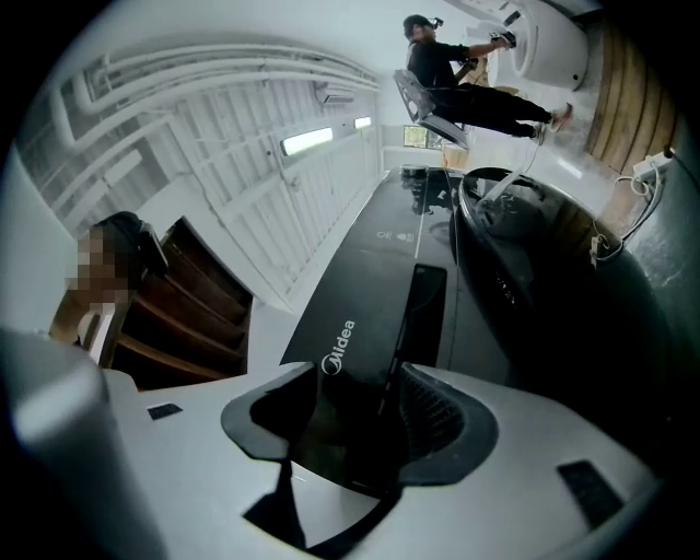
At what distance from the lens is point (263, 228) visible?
204.7cm

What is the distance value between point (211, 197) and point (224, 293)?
974 millimetres

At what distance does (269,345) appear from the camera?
1.711 metres

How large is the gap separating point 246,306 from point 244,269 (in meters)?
0.514

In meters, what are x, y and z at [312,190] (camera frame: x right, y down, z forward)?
(-0.736, -1.632, 2.782)

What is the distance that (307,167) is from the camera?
8.050 ft

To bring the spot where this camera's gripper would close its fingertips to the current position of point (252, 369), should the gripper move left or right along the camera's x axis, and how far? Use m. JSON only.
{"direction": "left", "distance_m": 1.086}

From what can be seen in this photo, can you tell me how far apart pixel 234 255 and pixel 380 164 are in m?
5.736

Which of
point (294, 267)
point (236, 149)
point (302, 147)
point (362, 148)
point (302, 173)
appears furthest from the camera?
point (362, 148)

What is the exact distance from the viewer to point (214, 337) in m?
1.328

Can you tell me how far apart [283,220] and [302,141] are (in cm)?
116.6

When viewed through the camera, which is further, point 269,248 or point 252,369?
point 269,248

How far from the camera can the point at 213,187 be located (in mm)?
1274

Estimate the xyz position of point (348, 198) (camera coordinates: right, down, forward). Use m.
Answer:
(-0.107, -2.148, 4.115)

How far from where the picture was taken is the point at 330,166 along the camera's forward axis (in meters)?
3.017

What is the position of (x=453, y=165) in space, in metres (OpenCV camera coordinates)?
(2.802, -3.169, 3.637)

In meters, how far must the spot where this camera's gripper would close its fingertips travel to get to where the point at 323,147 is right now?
3.443

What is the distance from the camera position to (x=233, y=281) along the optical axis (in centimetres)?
175.2

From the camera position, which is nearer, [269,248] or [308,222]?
[269,248]

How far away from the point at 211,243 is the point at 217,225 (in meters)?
0.173

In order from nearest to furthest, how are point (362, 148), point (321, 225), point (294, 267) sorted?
point (294, 267), point (321, 225), point (362, 148)

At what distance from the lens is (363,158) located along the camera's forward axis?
13.615 feet

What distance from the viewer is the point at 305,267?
3.235 meters

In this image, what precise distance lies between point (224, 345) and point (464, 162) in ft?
20.396

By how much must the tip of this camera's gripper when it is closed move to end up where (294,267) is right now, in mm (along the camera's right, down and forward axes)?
(-1032, -274, 2781)

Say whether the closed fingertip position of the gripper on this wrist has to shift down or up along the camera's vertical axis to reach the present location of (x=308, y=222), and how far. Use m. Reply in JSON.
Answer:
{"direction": "up", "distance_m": 1.130}

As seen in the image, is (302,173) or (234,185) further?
(302,173)
